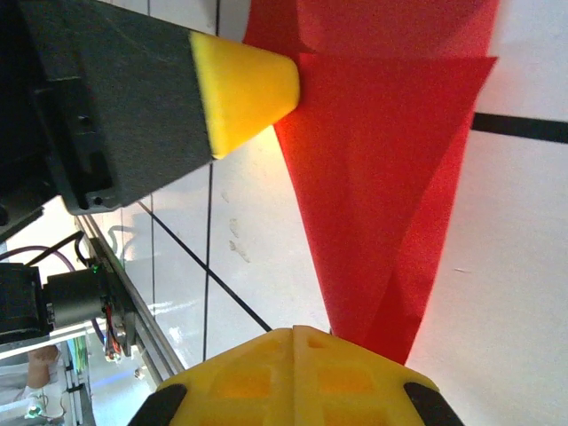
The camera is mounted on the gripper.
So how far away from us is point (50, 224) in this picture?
about 66.1 cm
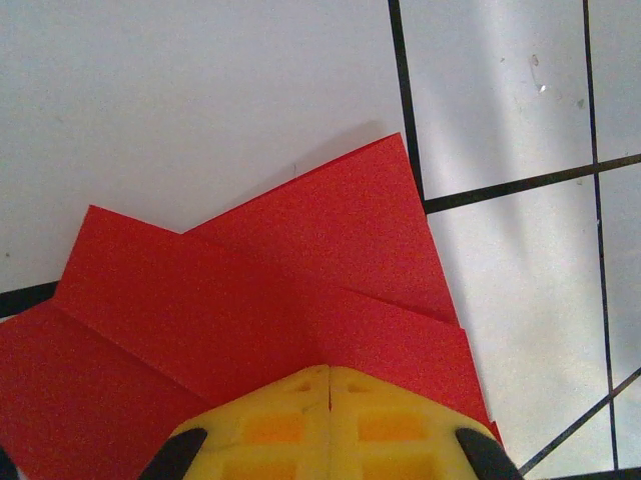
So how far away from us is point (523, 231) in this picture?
about 13.5 cm
